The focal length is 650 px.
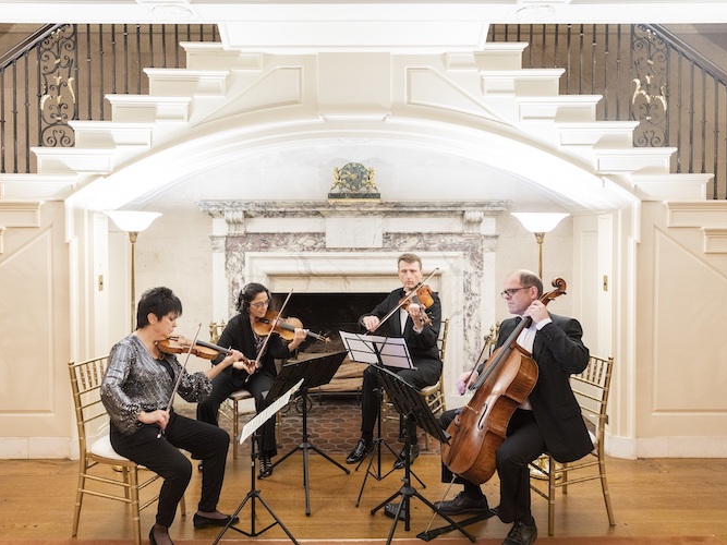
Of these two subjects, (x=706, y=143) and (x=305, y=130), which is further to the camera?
(x=706, y=143)

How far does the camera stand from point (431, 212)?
5923 mm

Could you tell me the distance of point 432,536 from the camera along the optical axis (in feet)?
11.3

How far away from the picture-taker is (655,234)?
15.7 feet

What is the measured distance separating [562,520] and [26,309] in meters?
3.88

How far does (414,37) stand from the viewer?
14.0ft

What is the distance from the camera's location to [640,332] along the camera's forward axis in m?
4.82

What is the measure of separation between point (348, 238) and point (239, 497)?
2.65 m

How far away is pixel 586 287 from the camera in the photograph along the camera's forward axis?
5877mm

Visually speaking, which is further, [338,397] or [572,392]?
[338,397]

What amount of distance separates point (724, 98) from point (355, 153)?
375 cm

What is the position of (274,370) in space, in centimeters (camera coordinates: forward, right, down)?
(474, -65, 71)

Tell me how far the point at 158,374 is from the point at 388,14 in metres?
2.47

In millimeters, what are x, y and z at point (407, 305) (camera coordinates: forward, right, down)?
(4657, 311, 237)

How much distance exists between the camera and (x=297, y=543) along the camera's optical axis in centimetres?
328

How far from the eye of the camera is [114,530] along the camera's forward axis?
3623mm

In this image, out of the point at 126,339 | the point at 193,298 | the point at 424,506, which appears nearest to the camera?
the point at 126,339

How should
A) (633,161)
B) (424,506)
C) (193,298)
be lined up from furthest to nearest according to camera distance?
1. (193,298)
2. (633,161)
3. (424,506)

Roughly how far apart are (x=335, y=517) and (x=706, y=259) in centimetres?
324

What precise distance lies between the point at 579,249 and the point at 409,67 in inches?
98.1

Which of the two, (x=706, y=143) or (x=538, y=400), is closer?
(x=538, y=400)

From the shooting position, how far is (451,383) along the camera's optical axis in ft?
20.0

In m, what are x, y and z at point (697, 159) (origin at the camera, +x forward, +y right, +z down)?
(6.60, 3.36, -1.14)
